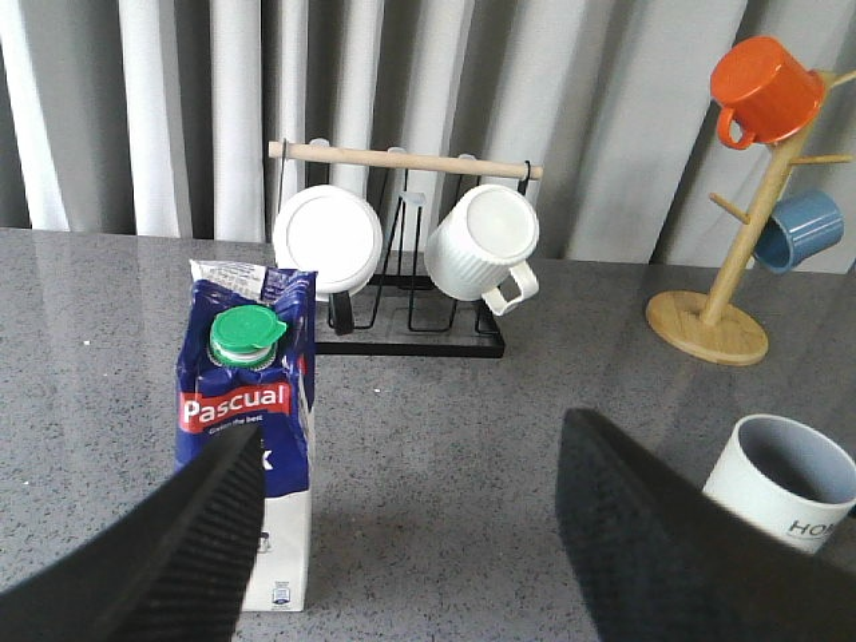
> If someone assumed the green cap at pixel column 245, row 331 was exactly as large as the cup, would they overestimate or underestimate the size of the green cap at pixel column 245, row 331?
Overestimate.
> If this photo were cut into a left photo and a right photo, which one, right or left, would the cup mostly fit into?
Right.
> If things can only be pushed rightward in the camera's view, which of the green cap at pixel column 245, row 331 or the cup should be pushed to widen the gap between them?
The cup.
> Pushing the green cap at pixel column 245, row 331 from its right side in the image, would it travel toward the middle or the edge of the photo?
The edge.
